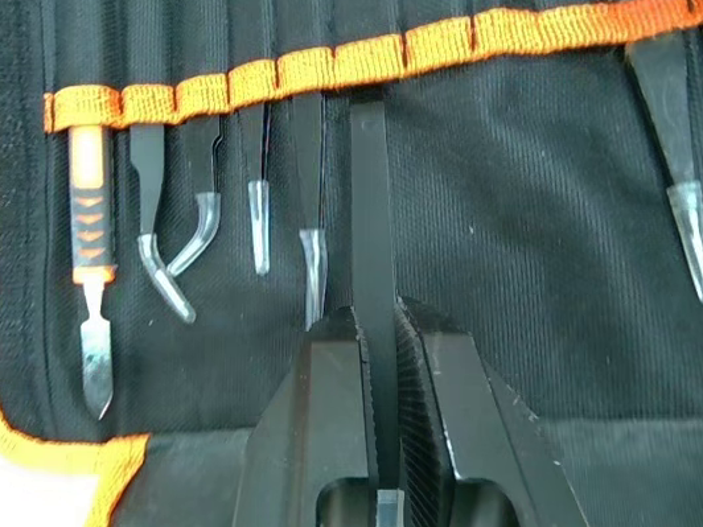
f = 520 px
Question: Nearer to camera: point (632,234), or point (42,86)?
Answer: point (632,234)

Question: Nearer to camera: point (301,444), or the orange strip near (346,62)?
Answer: point (301,444)

Question: I want to know how far point (584,270) is from the camera. Answer in m. A rough figure will do.
Answer: 0.12 m

Question: Estimate the camera's range to point (456,130). Answer in m. A rough figure will do.
Answer: 0.12 m

Question: I'd like to know the distance between point (456,130) and the orange strip near (346,62). Answer in m. A rough figure will do.
Answer: 0.03 m

